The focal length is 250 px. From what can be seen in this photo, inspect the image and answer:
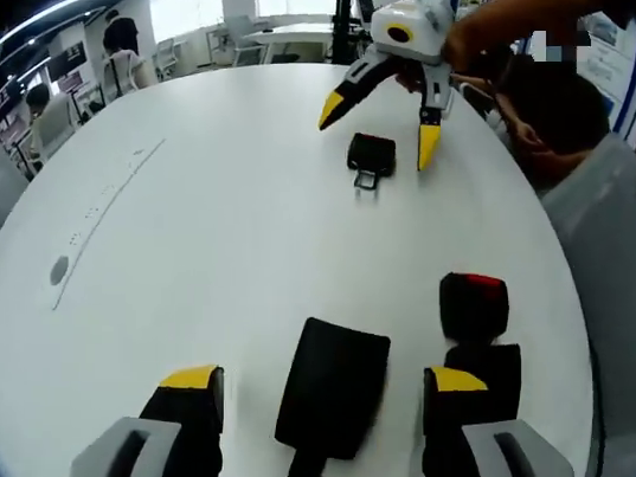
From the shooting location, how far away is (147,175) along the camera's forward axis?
26.5cm

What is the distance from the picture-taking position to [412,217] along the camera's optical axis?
0.723ft

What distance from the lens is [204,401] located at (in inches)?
2.81

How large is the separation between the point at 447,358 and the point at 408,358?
0.089ft

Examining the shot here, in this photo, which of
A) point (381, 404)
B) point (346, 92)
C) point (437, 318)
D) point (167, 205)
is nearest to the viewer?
point (381, 404)

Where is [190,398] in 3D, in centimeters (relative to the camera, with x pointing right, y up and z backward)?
(-4.9, -6.0, -7.2)

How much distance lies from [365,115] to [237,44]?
193.7cm

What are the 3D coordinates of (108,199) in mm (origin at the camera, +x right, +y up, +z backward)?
(-276, 56, -243)

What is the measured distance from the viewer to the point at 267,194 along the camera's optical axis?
235 millimetres

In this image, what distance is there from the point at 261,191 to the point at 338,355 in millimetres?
173

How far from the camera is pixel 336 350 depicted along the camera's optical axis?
12.0 centimetres

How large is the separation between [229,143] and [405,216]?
0.234m

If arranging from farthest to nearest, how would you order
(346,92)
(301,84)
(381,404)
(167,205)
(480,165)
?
(301,84) → (480,165) → (346,92) → (167,205) → (381,404)

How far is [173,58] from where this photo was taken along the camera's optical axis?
2632 millimetres

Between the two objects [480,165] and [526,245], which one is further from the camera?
[480,165]

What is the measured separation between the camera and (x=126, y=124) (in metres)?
0.398

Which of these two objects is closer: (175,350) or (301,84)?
(175,350)

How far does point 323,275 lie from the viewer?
0.183 metres

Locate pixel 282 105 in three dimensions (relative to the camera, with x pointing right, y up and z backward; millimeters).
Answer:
(-58, 218, -369)

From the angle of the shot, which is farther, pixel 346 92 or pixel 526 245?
pixel 346 92

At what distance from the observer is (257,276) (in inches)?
7.15

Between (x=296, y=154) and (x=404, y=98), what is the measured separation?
0.298m
